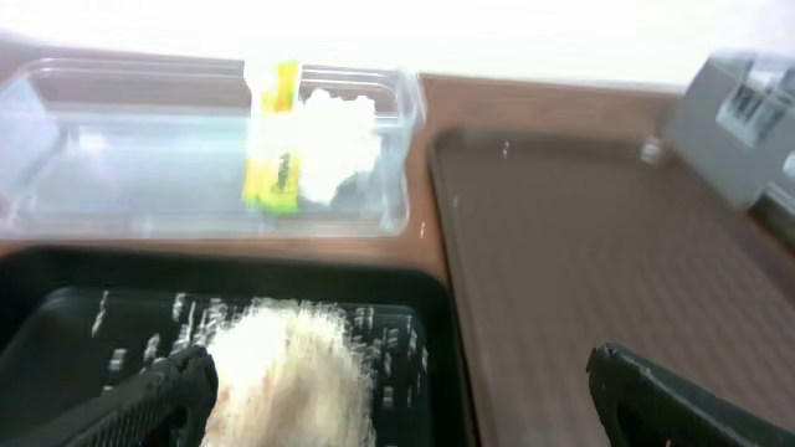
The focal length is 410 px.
1. does the shallow black rectangular tray at column 56, row 279 fall within 27 inches of gripper tips
True or false?
True
